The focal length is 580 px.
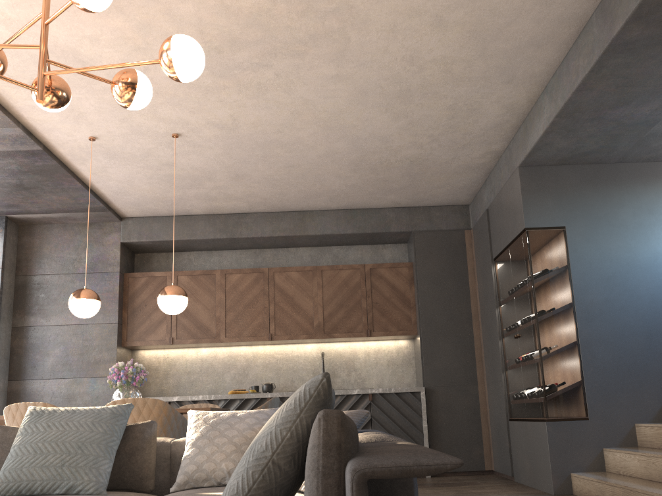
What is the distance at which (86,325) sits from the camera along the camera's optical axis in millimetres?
6508

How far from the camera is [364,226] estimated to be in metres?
6.83

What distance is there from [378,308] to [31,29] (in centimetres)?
433

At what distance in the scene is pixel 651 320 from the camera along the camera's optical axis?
15.7ft

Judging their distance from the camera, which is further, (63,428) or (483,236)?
(483,236)

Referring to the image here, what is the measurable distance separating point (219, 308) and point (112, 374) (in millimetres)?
2322

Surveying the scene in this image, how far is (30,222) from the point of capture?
6779 mm

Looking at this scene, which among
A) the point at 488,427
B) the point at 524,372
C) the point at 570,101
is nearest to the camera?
the point at 570,101

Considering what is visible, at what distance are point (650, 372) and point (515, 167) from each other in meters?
2.06

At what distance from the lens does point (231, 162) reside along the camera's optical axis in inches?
220

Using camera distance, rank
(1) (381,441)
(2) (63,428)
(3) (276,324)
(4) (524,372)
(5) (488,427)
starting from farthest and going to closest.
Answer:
(3) (276,324) → (5) (488,427) → (4) (524,372) → (2) (63,428) → (1) (381,441)

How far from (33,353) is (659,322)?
248 inches

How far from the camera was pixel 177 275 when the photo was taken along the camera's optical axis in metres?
6.81

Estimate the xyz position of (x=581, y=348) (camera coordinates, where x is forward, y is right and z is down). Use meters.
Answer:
(4.71, 2.06, 0.82)

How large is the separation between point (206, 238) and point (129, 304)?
1175 mm

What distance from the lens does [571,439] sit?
451cm

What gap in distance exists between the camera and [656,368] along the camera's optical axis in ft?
15.3

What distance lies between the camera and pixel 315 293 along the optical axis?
674cm

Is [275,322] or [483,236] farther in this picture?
[275,322]

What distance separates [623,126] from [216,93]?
10.1 ft

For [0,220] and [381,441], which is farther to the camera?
[0,220]

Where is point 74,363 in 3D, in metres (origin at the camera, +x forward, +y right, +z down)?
(6.39, -2.85, 1.28)

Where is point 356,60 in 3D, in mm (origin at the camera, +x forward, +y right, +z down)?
(4115, 178, -1275)
